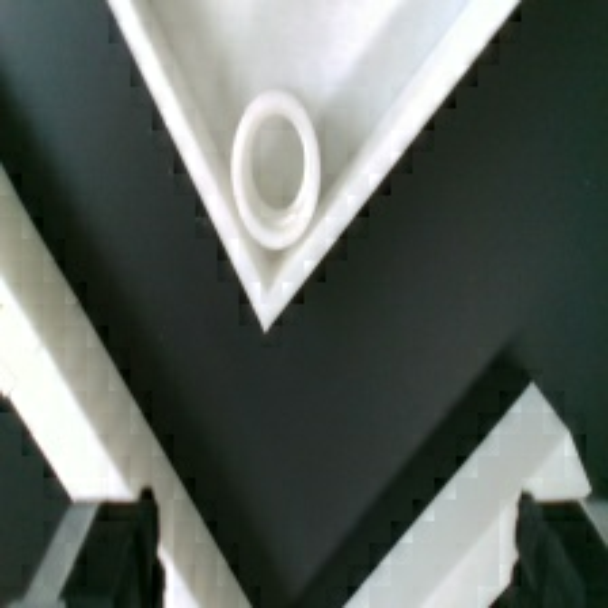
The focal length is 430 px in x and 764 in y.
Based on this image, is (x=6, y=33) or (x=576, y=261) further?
(x=576, y=261)

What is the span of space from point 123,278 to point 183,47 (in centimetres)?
6.2

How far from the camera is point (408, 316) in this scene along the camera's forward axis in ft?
0.639

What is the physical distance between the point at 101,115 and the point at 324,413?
12.0 cm

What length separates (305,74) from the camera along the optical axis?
177 mm

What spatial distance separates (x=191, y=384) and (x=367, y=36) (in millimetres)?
116

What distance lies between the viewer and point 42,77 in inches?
6.86

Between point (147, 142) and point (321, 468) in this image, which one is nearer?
point (147, 142)

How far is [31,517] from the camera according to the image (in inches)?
8.07

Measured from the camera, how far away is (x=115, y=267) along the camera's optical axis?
18.8cm

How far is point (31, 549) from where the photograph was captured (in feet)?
0.681

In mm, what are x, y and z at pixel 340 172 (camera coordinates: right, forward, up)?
(14, 184, 31)

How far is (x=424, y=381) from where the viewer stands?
0.657 ft

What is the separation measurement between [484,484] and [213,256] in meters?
0.134

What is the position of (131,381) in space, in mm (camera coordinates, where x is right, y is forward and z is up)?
(-81, 197, -21)

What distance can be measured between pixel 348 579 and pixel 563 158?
14.8 cm

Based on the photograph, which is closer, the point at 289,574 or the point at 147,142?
the point at 147,142

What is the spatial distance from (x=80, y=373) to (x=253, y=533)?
0.089 meters

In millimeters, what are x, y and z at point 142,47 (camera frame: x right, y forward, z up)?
(-57, 149, 49)

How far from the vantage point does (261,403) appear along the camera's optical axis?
7.87 inches

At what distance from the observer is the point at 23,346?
0.535 feet
